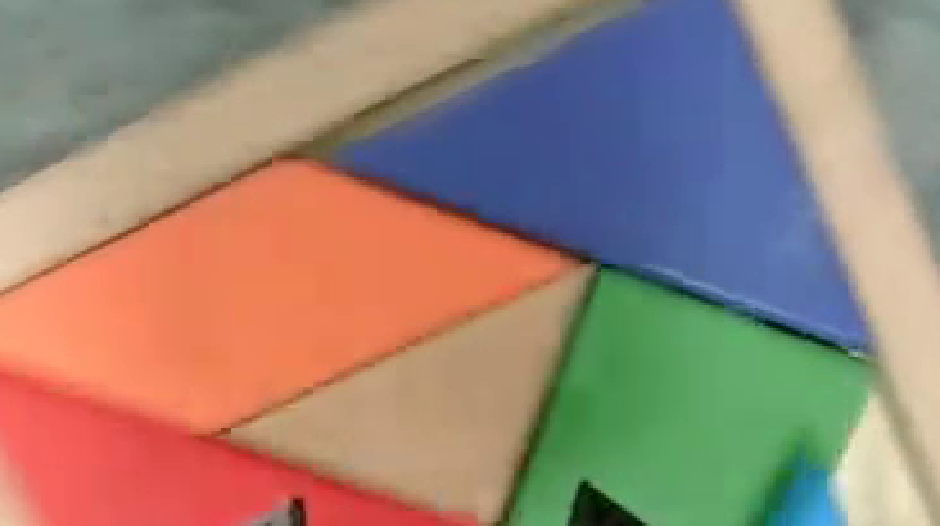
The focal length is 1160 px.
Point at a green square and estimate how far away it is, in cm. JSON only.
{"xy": [681, 416], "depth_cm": 14.0}
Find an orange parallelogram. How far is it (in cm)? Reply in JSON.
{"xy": [260, 286], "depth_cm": 13.6}
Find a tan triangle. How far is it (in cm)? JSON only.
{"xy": [414, 422], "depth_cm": 14.0}
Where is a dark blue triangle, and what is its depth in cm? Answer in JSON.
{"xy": [643, 157], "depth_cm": 13.5}
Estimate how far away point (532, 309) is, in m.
0.138
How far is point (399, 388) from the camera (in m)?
0.139
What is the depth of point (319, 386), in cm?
14.0
